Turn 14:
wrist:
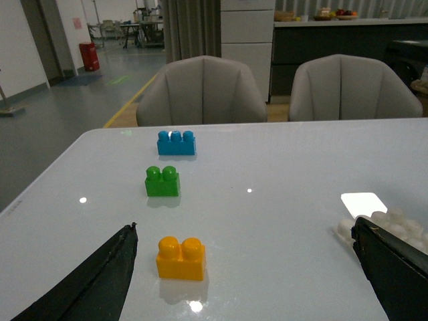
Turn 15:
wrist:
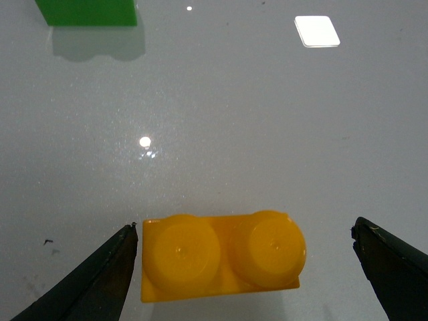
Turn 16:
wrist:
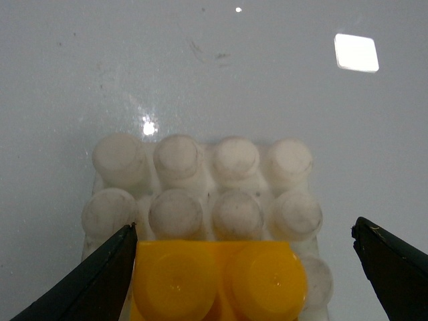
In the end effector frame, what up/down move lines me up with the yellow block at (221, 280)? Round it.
Down 0.01 m
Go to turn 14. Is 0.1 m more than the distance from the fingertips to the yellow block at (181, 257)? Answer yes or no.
No
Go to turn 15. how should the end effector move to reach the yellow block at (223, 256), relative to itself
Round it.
Left 0.01 m; down 0.01 m; back 0.01 m
